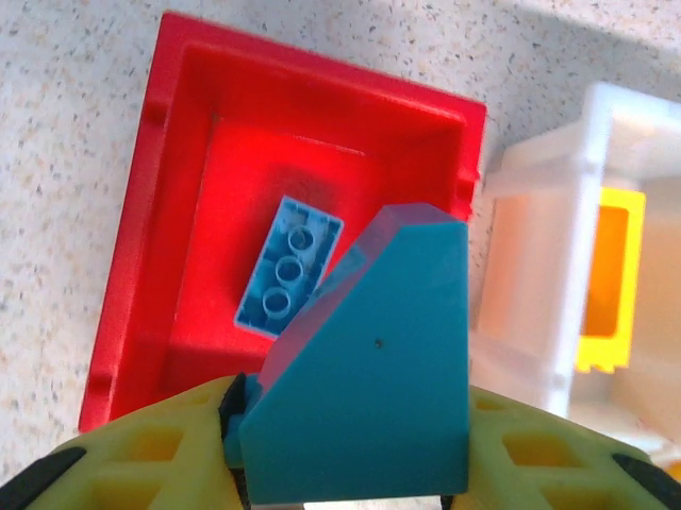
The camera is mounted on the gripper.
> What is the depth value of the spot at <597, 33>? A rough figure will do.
Approximately 26 cm.
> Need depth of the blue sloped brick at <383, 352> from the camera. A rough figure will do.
Approximately 6 cm.
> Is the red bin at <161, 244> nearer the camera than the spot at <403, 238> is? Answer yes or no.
No.
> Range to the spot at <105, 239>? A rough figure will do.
Approximately 20 cm.
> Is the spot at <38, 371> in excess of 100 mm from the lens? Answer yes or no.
Yes.
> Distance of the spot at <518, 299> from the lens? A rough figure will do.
Approximately 20 cm.
